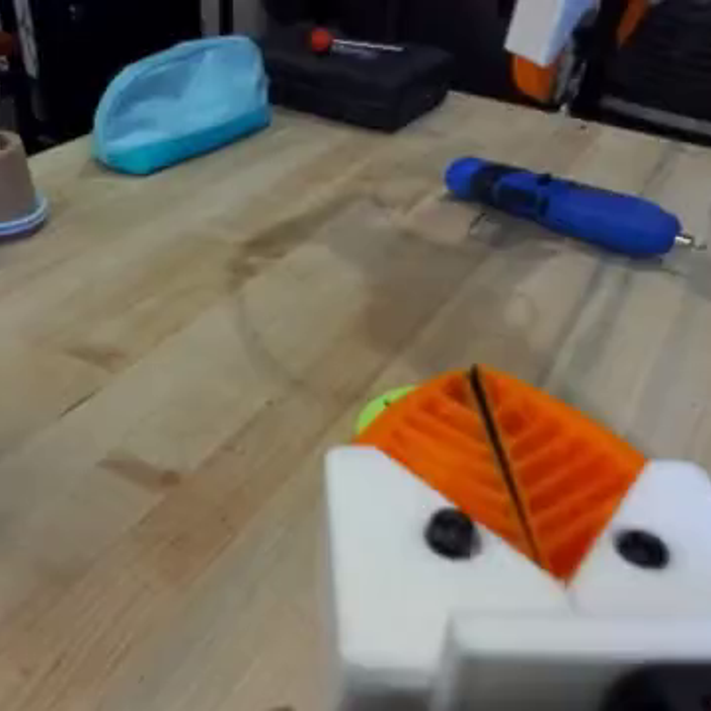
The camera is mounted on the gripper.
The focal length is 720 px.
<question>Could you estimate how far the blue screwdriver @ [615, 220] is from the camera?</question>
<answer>I'd estimate 0.587 metres.</answer>
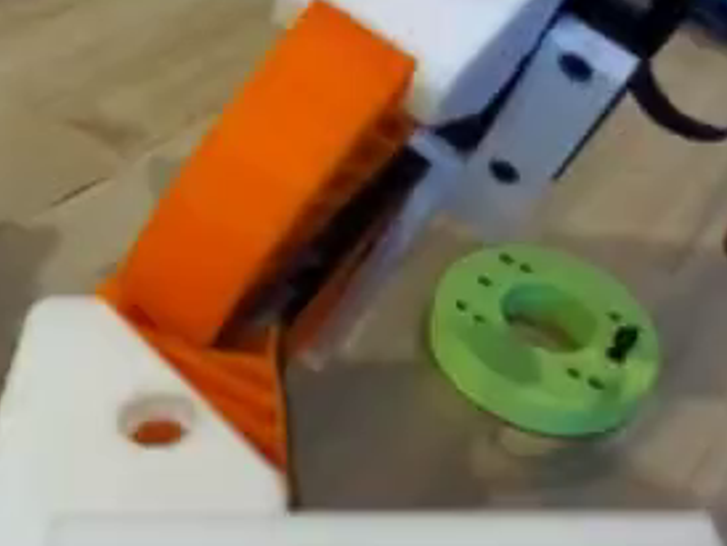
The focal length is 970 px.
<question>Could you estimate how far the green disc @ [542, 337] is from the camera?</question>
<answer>I'd estimate 0.395 metres.</answer>
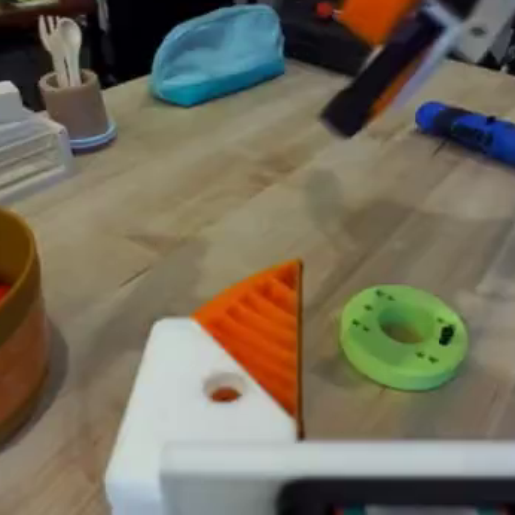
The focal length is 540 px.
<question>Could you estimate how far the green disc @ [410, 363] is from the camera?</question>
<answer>I'd estimate 0.355 metres.</answer>
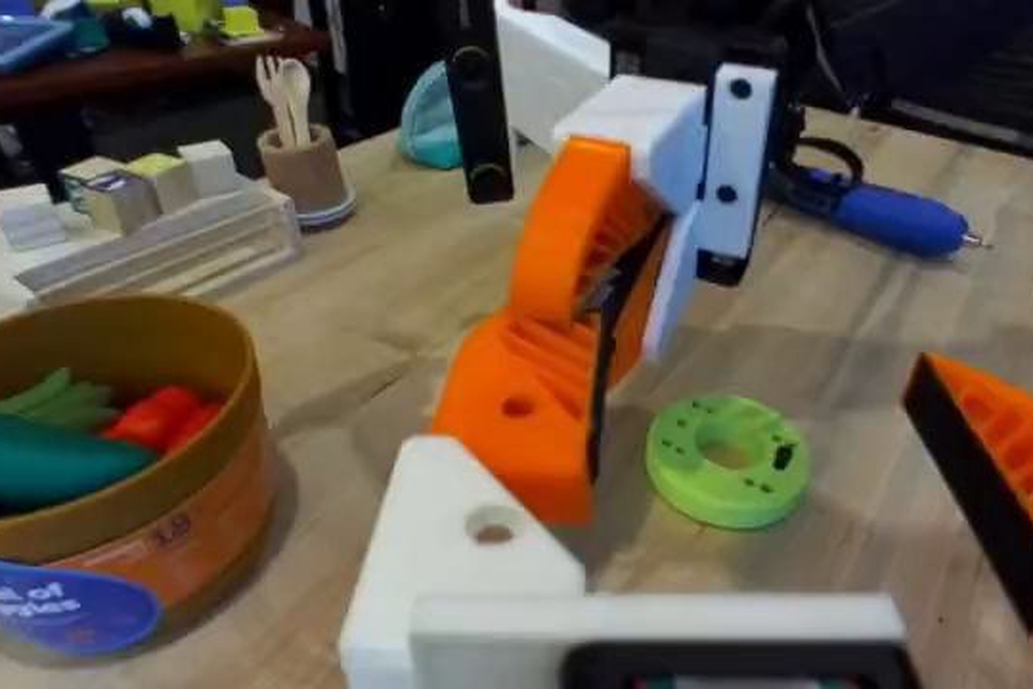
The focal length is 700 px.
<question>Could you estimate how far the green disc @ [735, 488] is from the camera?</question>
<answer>I'd estimate 0.357 metres.</answer>
